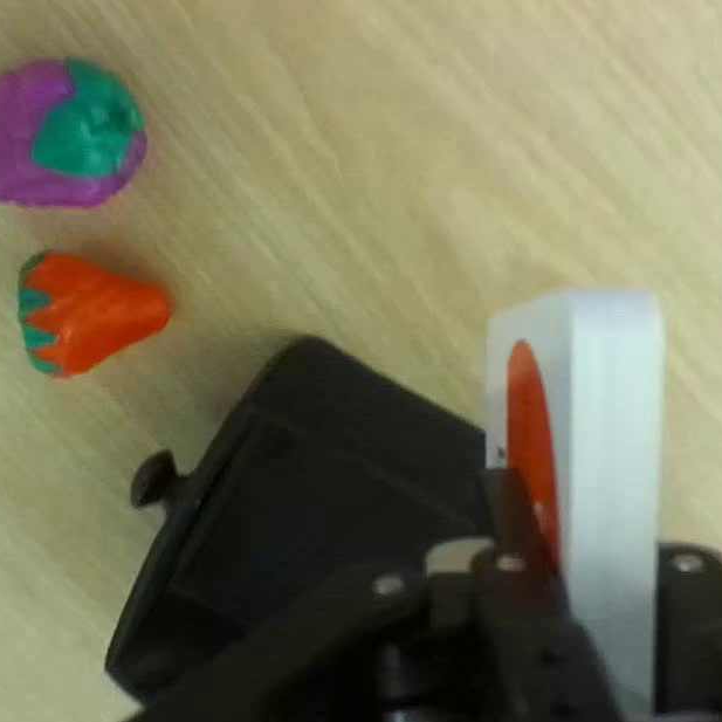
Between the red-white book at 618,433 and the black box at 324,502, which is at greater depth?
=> The black box.
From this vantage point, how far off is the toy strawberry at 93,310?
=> 295 mm.
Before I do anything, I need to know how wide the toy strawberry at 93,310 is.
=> 45 mm.
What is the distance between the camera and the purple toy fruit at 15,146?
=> 265 mm.
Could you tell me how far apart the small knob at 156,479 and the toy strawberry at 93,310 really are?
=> 71 mm.
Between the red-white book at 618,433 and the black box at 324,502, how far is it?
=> 236 mm.
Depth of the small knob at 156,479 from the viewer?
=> 331 mm.
